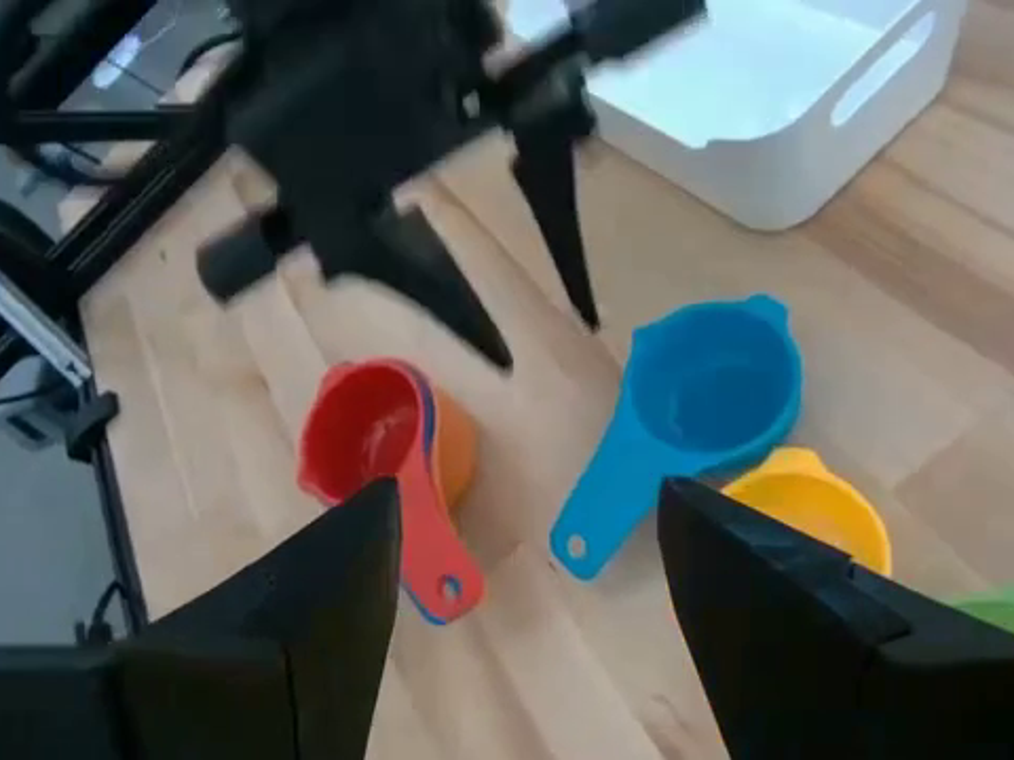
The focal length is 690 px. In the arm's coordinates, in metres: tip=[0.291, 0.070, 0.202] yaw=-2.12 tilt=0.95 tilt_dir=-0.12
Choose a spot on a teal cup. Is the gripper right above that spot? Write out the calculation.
Teal cup: at (712, 391)
Spot straight below the gripper: (772, 642)
Error right in the picture ≈ -0.005 m
Error up in the picture ≈ 0.110 m
Picture right, in the arm's axes = (cos(yaw), sin(yaw)) = (cos(-2.12), sin(-2.12)) = (-0.522, -0.853)
Picture up, in the arm's axes = (-sin(yaw), cos(yaw)) = (0.853, -0.522)
Move = error right * picture right + error up * picture up = -0.005 * (-0.522, -0.853) + 0.110 * (0.853, -0.522) = (0.096, -0.053) m
Target = tip + move = (0.291, 0.070) + (0.096, -0.053) = (0.387, 0.017) m
Distance to move = sqrt(0.096^2 + (-0.053)^2) = 0.110 m
Lined up (within 0.02 m)? 0.110 >= 0.02, so no
